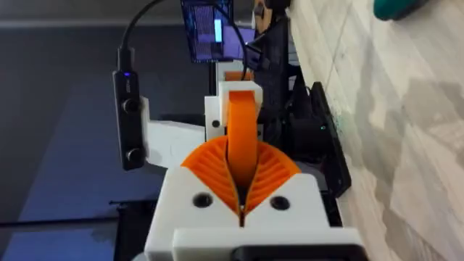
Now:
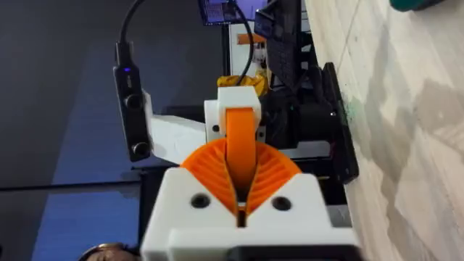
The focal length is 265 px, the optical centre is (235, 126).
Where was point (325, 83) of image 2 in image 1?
[314, 100]
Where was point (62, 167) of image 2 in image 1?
[33, 202]
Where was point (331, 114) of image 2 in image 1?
[321, 127]
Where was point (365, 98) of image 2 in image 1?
[354, 109]
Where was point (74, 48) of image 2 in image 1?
[60, 80]
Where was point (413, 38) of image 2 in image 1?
[396, 45]
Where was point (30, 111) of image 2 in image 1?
[5, 142]
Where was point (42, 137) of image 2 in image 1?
[14, 169]
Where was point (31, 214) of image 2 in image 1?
out of view
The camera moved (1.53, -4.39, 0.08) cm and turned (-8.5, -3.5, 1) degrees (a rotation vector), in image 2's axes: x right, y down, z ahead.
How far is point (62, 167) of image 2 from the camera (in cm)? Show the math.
Same point in image 1: (33, 202)
Lens distortion: small
Corrected for the turn = (33, 202) rotated by (8.5, 3.5, -1) degrees = (64, 162)
Parallax in y = 162 - 167 = -5 px, too small to triangulate
Depth by eye: about 231.0 cm
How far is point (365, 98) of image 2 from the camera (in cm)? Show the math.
Same point in image 1: (354, 109)
Lens distortion: small
Corrected for the turn = (354, 109) rotated by (8.5, 3.5, -1) degrees = (376, 65)
Parallax in y = 65 - 98 = -33 px
Pixels from centre = 65 - 126 = -61 px
Depth = (focal length * move down - pixels from centre * move ahead) / parallax = (265 * (-4.39) - (-61) * 0.08) / (-33) = (-1163.35 - (-4.88)) / (-33) = -1158.47 / (-33) = 35.1 cm
